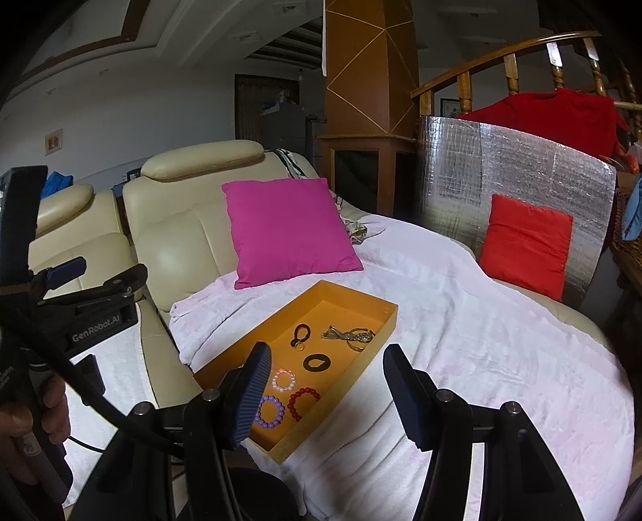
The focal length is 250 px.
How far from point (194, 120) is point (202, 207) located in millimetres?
3809

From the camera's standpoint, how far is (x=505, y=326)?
49.0 cm

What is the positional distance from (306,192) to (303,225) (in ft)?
0.455

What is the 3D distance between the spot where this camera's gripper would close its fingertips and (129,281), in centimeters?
15.0

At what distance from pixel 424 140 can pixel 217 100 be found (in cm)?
405.9

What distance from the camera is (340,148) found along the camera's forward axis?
1.121 m

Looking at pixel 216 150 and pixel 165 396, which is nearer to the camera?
pixel 165 396

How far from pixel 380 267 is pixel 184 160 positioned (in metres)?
0.803

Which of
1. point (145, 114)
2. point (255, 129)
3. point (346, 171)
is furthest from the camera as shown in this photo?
point (255, 129)

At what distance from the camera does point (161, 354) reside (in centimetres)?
47.3

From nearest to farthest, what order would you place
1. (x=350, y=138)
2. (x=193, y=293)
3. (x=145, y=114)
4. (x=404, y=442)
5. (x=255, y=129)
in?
(x=404, y=442) < (x=193, y=293) < (x=350, y=138) < (x=145, y=114) < (x=255, y=129)

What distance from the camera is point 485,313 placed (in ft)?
1.785

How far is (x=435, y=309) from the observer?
575 mm

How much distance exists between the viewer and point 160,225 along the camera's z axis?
666mm

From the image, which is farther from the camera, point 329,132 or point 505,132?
point 329,132

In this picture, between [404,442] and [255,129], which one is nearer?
[404,442]

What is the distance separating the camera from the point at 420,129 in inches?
38.64

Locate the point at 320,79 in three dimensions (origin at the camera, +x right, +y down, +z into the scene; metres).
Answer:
(-0.092, -4.308, 3.916)

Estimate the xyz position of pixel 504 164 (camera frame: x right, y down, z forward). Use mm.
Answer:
(786, -519, 774)

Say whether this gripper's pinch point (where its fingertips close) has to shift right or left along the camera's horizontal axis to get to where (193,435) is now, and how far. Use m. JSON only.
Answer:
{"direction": "left", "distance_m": 0.044}

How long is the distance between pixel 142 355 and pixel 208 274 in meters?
0.332

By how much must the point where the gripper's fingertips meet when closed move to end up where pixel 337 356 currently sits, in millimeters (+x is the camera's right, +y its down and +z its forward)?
(23, 104, 323)

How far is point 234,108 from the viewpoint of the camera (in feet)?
11.224

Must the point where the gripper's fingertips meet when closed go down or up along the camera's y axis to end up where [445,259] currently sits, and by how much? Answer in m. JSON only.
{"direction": "up", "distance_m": 0.113}

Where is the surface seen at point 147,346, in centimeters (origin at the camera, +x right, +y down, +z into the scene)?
(-43.6, 15.8, 47.5)

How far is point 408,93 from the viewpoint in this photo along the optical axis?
93.2cm

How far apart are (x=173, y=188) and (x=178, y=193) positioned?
1.12 inches
